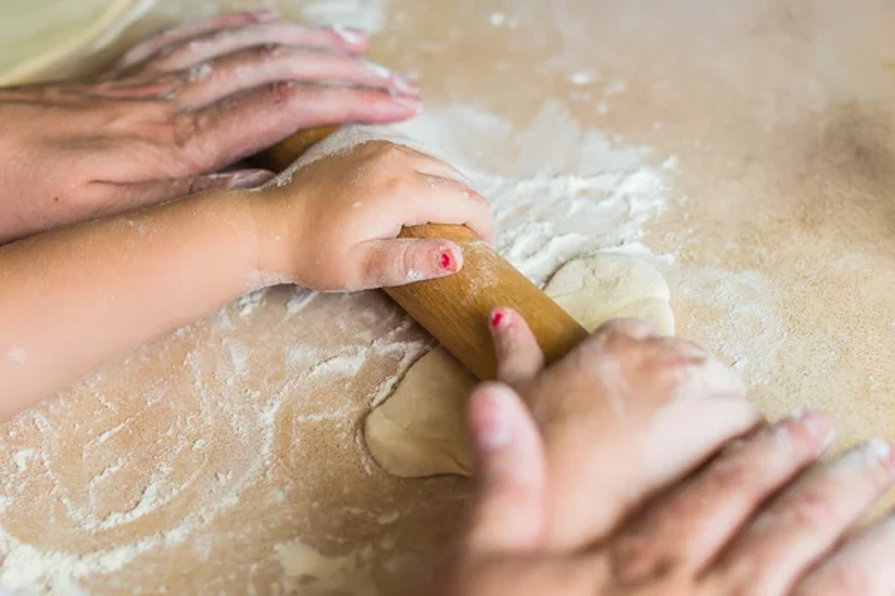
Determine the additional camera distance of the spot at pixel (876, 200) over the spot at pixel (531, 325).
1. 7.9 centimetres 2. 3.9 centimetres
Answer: 1. 7.9 centimetres
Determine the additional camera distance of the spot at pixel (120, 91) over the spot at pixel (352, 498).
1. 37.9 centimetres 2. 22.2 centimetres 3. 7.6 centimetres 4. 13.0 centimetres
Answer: 4. 13.0 centimetres
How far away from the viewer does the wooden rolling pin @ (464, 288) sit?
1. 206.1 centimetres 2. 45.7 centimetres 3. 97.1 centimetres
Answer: 2. 45.7 centimetres
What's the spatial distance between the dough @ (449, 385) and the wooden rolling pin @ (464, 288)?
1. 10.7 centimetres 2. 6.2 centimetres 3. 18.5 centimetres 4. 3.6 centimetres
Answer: 4. 3.6 centimetres
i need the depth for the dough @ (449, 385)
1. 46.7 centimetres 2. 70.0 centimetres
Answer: 1. 46.7 centimetres
